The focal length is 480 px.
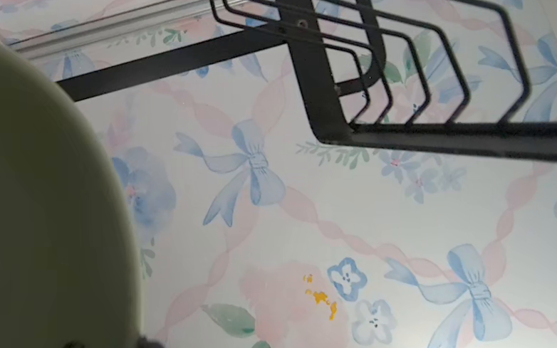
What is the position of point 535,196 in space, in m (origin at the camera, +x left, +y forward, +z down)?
(-0.388, 0.974, 0.020)

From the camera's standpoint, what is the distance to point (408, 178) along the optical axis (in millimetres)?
918

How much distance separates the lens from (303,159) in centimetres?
87.0

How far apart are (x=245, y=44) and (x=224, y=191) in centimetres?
60.5

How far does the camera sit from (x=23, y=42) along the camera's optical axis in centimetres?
68.4

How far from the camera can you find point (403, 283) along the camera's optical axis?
0.908m

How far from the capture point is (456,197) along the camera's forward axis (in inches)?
36.95

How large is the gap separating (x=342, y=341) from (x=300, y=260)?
5.07 inches

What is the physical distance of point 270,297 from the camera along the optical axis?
33.33 inches

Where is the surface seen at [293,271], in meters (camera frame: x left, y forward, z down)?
(-0.011, 0.859, 0.143)

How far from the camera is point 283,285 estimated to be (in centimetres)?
85.3

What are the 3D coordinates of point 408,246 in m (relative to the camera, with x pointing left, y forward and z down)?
(-0.188, 0.912, 0.100)

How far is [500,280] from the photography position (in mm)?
950

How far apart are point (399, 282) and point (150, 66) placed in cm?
74.9

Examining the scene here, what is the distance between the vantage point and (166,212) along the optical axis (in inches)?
31.52

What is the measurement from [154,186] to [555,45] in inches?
28.73
